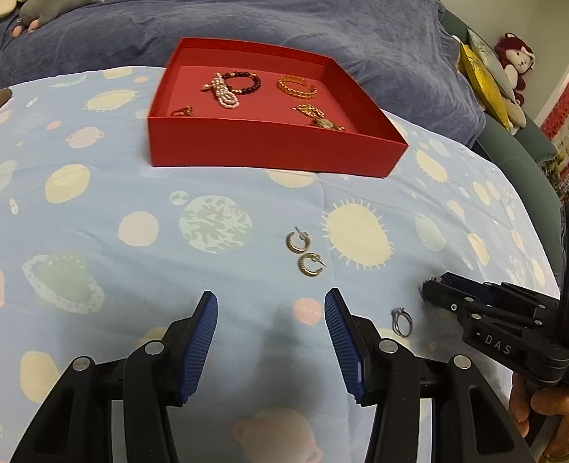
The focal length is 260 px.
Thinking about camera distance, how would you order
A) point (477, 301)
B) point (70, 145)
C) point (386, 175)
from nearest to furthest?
point (477, 301)
point (70, 145)
point (386, 175)

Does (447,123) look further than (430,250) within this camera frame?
Yes

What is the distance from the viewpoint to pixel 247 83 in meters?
0.319

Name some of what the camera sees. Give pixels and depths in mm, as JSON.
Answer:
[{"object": "tray", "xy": [271, 148], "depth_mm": 208}, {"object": "earrings", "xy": [305, 253], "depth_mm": 189}]

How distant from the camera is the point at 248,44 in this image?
31.2 cm

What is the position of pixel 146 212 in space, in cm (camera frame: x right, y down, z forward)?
(-9.9, -1.4, 16.8)

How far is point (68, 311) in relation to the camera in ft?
0.368

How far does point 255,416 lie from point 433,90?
3.655ft

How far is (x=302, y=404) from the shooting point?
12.8 centimetres

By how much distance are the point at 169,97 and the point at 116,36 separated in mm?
613

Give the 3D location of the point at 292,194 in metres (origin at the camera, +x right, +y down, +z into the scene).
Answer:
(0.007, -0.031, 0.217)

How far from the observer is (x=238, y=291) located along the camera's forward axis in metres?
0.157

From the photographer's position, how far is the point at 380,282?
194mm

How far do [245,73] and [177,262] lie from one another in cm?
30.2

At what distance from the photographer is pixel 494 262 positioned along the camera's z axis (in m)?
0.267

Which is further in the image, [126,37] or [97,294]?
[126,37]

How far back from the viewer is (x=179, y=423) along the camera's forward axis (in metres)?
0.102

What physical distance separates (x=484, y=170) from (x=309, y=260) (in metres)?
0.522
